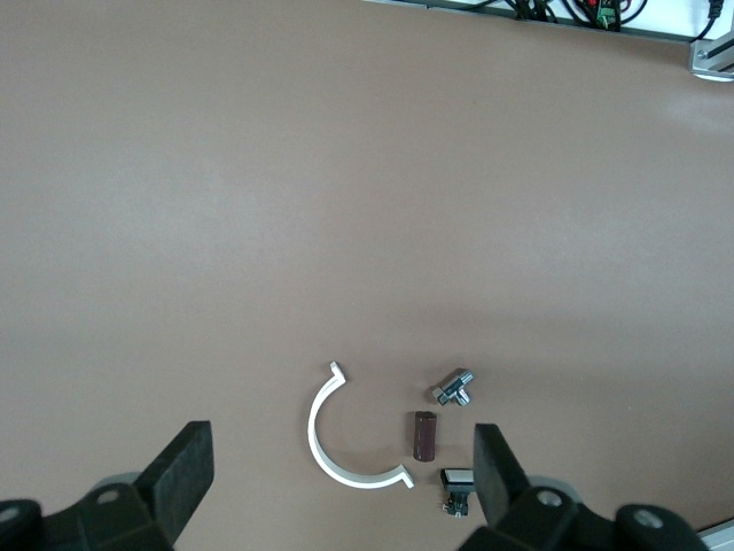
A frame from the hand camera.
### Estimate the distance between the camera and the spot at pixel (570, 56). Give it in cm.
60.6 centimeters

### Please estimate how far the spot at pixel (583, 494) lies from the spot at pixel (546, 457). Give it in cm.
8.0 centimeters

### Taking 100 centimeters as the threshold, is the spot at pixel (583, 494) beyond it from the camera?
no

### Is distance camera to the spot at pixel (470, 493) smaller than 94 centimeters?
yes

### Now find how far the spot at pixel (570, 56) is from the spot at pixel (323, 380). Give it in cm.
55.9 centimeters

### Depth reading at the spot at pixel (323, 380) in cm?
60.7 centimeters

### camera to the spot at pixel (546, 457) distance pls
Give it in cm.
63.4 centimeters

